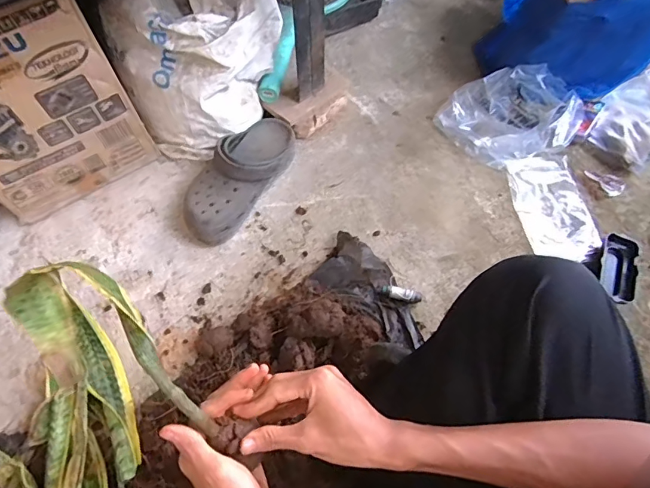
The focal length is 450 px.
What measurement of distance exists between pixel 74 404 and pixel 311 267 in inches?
14.39

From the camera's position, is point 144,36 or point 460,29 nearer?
point 144,36

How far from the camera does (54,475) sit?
1.825 feet

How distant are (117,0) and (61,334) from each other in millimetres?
478

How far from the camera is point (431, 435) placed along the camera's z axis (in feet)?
1.215

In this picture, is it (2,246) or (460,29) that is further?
(460,29)

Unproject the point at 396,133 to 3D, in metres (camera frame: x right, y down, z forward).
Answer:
(0.130, -0.200, 0.815)

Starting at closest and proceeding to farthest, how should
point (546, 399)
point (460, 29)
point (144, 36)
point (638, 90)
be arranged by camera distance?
point (546, 399) → point (144, 36) → point (638, 90) → point (460, 29)

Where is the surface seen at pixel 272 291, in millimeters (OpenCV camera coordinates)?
(-79, 72, 685)

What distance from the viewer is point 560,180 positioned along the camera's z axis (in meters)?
0.758

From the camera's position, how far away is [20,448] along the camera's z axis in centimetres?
57.8

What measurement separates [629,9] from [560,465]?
671 millimetres

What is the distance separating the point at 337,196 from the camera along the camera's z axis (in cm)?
75.6

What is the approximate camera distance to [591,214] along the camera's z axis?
732 millimetres

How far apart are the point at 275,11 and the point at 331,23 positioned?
0.250m

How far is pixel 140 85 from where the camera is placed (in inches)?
27.93

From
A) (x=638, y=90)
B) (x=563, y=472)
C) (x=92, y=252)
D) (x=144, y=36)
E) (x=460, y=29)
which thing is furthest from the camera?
(x=460, y=29)

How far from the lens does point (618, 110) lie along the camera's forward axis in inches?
31.58

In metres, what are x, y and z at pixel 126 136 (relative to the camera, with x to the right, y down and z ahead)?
(-0.311, -0.169, 0.715)

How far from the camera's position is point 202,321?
0.663m

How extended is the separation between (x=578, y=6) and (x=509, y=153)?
0.235 metres

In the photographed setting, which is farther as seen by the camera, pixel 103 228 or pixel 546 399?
pixel 103 228

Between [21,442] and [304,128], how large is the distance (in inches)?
23.81
